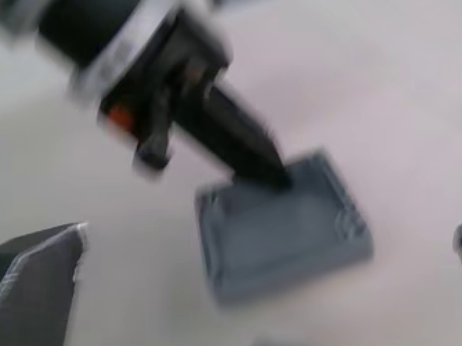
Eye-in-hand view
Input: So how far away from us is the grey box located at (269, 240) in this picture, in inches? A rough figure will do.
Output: 10 inches
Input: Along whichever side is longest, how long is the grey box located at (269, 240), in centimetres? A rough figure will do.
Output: 8 centimetres
